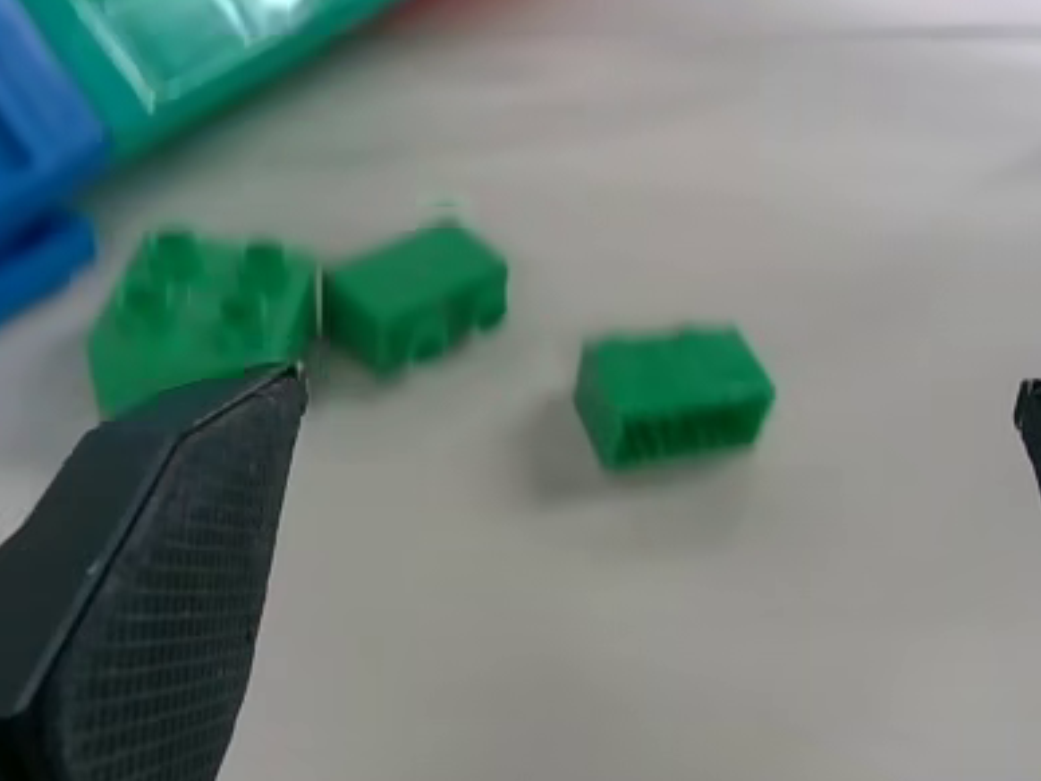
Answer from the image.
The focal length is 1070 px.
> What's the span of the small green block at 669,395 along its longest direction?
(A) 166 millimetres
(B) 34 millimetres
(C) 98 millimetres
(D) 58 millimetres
(B) 34 millimetres
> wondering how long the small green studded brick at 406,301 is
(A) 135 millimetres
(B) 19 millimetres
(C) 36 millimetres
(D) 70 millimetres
(C) 36 millimetres
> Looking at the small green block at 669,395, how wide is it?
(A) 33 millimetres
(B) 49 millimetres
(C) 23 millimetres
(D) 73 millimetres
(C) 23 millimetres
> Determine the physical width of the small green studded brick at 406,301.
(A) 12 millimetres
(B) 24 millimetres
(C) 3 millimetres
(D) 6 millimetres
(B) 24 millimetres
